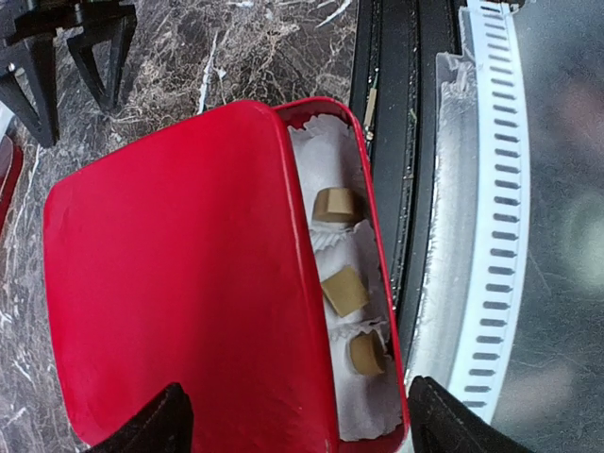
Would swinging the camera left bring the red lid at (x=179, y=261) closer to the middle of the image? yes
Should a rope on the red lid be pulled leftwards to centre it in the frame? no
